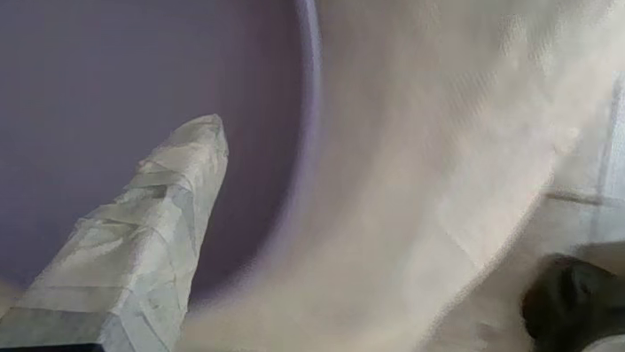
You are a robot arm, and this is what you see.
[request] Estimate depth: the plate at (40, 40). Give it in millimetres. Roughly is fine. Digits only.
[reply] 184
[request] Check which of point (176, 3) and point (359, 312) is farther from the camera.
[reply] point (359, 312)
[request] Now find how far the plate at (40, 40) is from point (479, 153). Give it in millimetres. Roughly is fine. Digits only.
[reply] 137
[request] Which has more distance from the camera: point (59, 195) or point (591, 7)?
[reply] point (59, 195)
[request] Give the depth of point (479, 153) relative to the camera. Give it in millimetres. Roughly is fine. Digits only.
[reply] 157
